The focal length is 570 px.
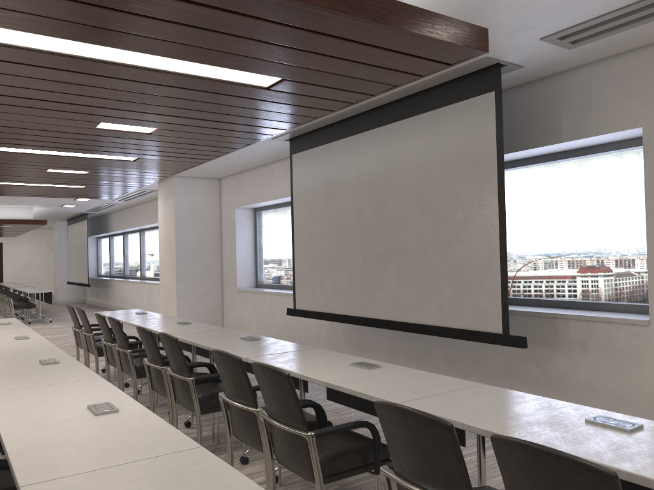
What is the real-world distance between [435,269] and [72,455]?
3.63 meters

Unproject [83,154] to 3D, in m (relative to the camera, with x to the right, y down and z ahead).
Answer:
(-2.30, -0.86, 5.36)

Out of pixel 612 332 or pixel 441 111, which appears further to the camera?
pixel 441 111

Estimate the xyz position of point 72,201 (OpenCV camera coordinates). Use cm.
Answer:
(-612, -106, 1361)

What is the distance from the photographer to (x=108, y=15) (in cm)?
234

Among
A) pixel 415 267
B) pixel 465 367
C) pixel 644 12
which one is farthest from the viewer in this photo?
pixel 465 367

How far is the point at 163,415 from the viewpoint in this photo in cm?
530

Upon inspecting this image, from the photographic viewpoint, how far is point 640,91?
4180mm

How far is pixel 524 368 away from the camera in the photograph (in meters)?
5.04

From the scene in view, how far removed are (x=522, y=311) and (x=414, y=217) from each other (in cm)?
127

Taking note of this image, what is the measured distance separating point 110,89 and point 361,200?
309 cm

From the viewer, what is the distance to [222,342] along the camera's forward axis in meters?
4.48

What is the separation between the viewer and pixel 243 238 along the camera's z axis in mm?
9994

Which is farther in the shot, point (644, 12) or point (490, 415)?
point (644, 12)

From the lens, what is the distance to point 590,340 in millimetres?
4520

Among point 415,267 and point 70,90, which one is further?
point 415,267

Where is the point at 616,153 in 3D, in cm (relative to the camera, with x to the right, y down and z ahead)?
(243, -77, 476)

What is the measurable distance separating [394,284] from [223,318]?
557cm

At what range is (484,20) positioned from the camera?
3.61 meters

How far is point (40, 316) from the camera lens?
13.7 m

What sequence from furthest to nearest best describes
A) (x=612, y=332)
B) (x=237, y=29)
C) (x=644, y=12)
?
(x=612, y=332)
(x=644, y=12)
(x=237, y=29)

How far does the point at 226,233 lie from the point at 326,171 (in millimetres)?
4258

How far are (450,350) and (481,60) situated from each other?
2863mm
